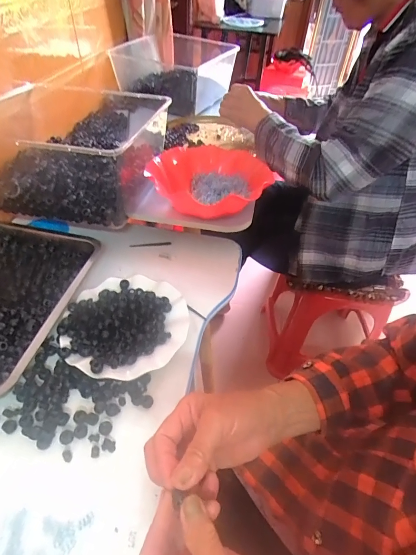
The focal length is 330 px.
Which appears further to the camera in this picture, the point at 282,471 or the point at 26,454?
the point at 282,471

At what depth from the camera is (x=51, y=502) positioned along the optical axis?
1.149 feet

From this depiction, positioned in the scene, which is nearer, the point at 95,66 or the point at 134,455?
the point at 134,455

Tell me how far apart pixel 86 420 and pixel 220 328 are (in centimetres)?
83.9

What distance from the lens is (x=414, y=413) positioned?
37.5 cm

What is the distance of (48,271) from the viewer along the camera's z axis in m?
0.54

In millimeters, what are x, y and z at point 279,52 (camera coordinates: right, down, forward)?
(442, -1390, 2030)

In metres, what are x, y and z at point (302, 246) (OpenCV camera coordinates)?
(0.229, -0.074, 0.798)

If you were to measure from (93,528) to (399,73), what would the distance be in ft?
2.44

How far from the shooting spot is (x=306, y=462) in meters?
0.43

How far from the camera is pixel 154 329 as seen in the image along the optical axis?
494 mm

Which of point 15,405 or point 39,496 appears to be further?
point 15,405

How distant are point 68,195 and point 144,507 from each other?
0.46m

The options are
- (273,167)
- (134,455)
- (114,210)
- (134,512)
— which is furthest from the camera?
(273,167)

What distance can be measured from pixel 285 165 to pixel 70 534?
0.64 metres

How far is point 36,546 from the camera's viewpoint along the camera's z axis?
32.4 centimetres

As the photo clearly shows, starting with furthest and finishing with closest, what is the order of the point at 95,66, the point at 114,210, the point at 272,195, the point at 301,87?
the point at 301,87 > the point at 95,66 > the point at 272,195 > the point at 114,210

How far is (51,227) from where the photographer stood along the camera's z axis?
0.67 metres

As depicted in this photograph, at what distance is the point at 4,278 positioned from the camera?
1.761 feet

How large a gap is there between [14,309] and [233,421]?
38.2 centimetres

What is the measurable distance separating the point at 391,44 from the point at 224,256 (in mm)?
450

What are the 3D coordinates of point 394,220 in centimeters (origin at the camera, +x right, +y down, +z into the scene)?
(39.3, -12.1, 69.2)

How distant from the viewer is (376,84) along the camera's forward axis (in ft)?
1.84
